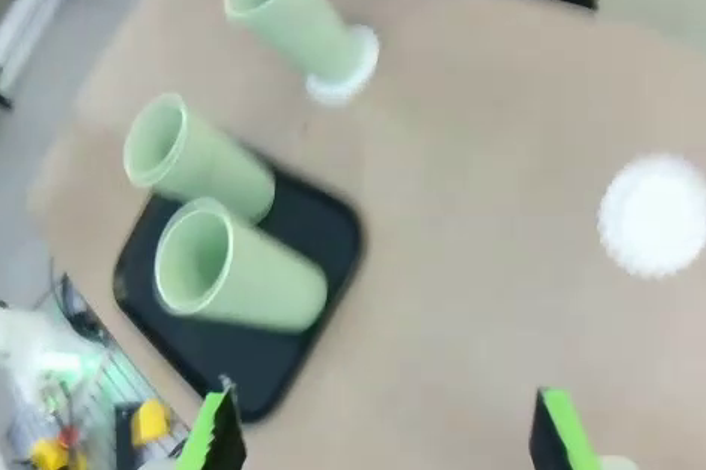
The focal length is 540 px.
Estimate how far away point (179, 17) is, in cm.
81.0
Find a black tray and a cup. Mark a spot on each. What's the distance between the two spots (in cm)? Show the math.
Black tray: pixel (261, 360), depth: about 55.0 cm
Cup: pixel (179, 157), depth: about 46.4 cm
Difference in the image plane: about 20.8 cm
Depth difference = 55.0 - 46.4 = 8.6 cm
Total distance = sqrt(difference in the image plane^2 + depth difference^2) = sqrt(20.8^2 + 8.6^2) = 22.5 cm
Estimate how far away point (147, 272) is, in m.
0.669
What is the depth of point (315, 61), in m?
0.556
